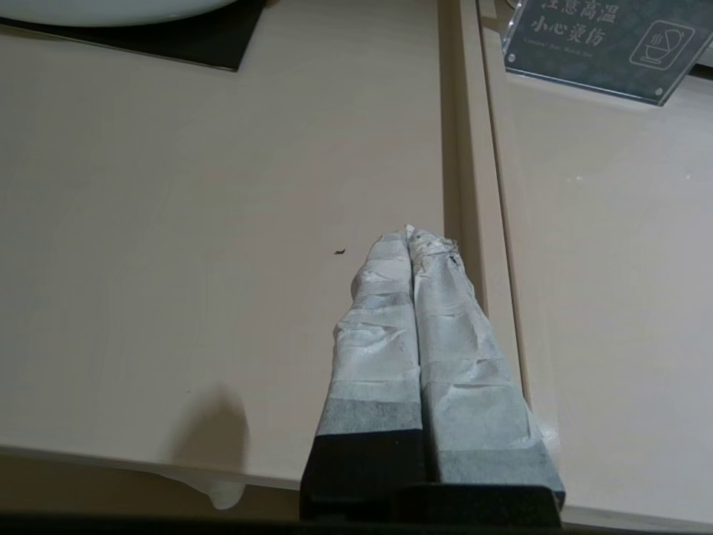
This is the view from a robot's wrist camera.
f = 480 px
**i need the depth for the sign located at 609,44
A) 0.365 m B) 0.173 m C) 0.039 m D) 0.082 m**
A) 0.365 m

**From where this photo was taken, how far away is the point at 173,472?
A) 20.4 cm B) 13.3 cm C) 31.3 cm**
A) 20.4 cm

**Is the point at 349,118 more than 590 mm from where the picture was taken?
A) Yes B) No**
B) No

